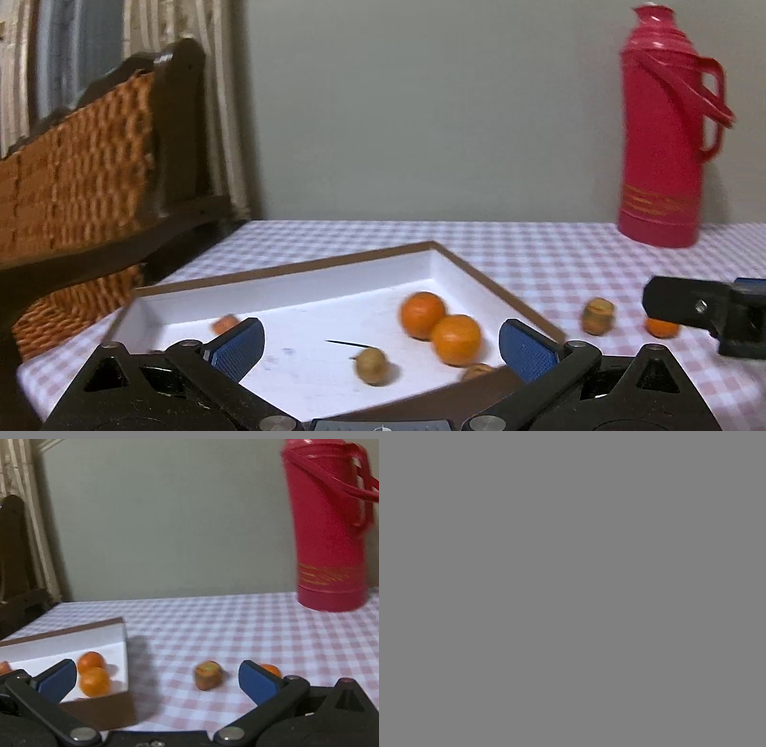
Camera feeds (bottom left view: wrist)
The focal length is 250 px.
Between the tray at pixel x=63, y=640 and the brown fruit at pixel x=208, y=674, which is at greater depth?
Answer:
tray
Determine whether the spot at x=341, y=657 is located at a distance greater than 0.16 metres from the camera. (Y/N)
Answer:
Y
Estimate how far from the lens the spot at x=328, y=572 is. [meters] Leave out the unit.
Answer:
0.385
